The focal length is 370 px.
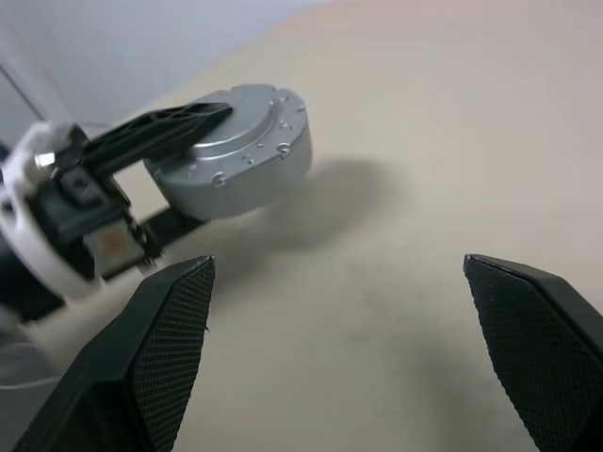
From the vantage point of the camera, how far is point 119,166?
6.53 inches

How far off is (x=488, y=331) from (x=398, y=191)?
15.1 centimetres

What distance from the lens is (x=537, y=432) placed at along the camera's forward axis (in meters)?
0.072

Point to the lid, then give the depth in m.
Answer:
(236, 122), 0.179 m

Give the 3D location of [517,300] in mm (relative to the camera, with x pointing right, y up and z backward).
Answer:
(46, -16, -77)

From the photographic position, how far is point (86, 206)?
15.2 centimetres

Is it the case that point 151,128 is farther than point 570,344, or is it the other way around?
point 151,128

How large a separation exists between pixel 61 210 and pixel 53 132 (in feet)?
0.155

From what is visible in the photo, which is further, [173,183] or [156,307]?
[173,183]

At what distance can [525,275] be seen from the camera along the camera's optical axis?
0.251 feet

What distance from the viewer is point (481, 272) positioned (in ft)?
0.305

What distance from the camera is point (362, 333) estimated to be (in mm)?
170

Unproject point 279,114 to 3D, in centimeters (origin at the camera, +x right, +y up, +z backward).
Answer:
(-0.9, 5.6, -18.8)

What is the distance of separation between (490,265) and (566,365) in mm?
31

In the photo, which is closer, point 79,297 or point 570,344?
point 570,344

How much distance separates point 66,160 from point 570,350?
0.594 ft

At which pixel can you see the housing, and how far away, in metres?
(240,147), 0.173 metres

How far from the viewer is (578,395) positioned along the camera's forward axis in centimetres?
6.1

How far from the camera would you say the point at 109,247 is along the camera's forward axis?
164mm
